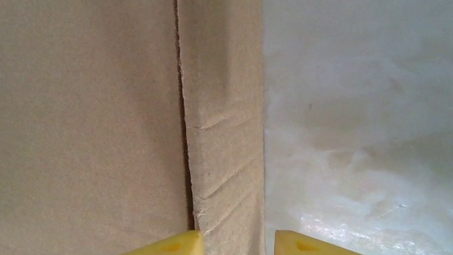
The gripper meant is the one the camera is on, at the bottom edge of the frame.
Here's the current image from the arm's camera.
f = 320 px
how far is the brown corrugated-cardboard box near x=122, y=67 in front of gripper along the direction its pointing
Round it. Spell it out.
one inch
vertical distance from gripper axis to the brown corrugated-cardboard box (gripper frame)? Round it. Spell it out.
up: two inches
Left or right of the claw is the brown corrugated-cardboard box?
left
